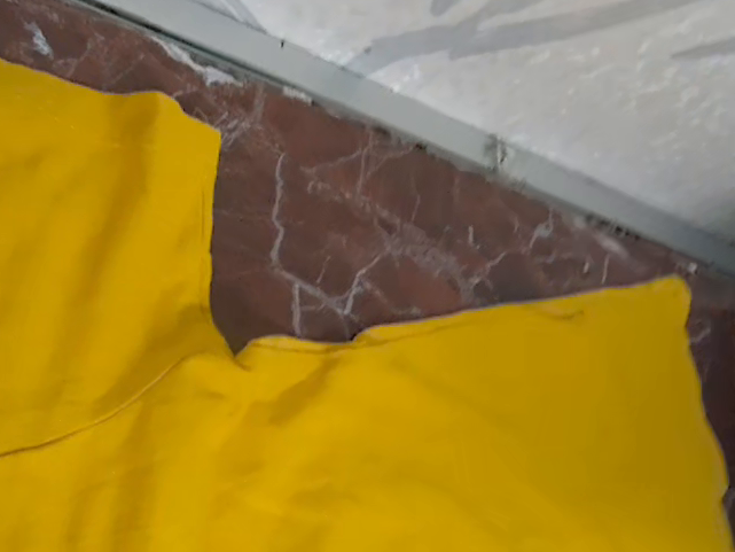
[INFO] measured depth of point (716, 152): 56.5 centimeters
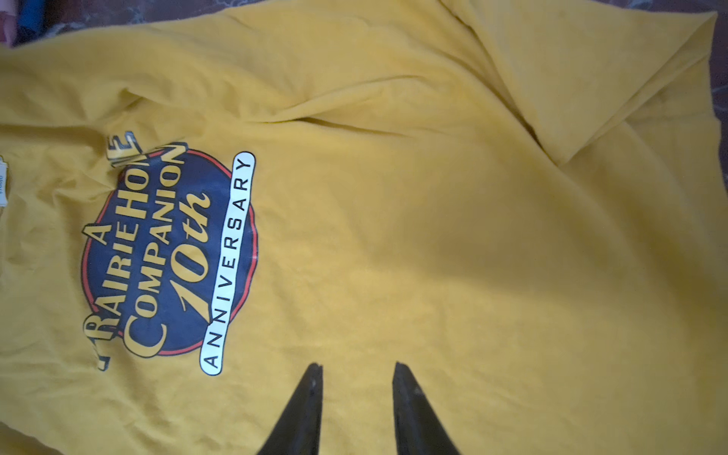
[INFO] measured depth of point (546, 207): 16.6 centimeters
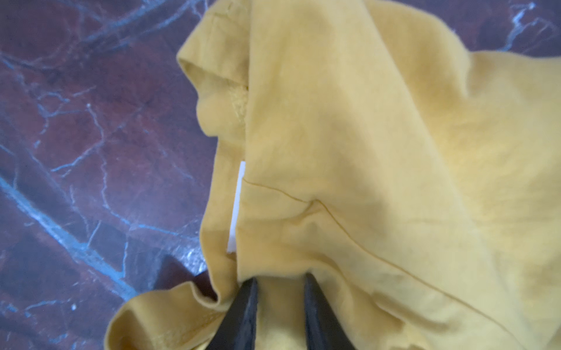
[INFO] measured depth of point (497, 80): 8.1 centimeters
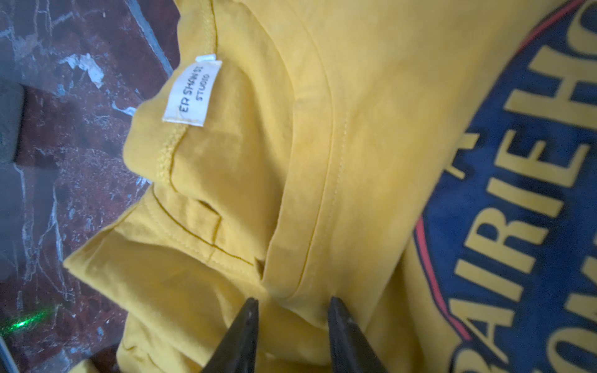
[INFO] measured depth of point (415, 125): 8.3 centimeters
